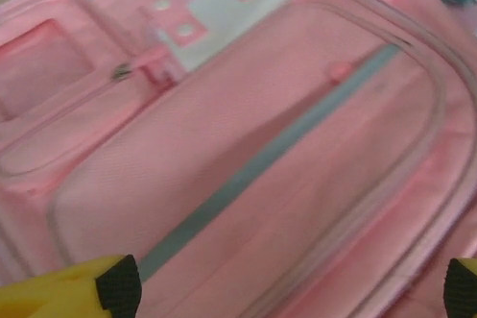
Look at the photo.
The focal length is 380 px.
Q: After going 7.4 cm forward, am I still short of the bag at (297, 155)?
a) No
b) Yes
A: b
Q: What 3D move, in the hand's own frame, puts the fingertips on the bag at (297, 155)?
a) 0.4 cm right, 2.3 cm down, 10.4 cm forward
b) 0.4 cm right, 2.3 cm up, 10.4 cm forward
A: a
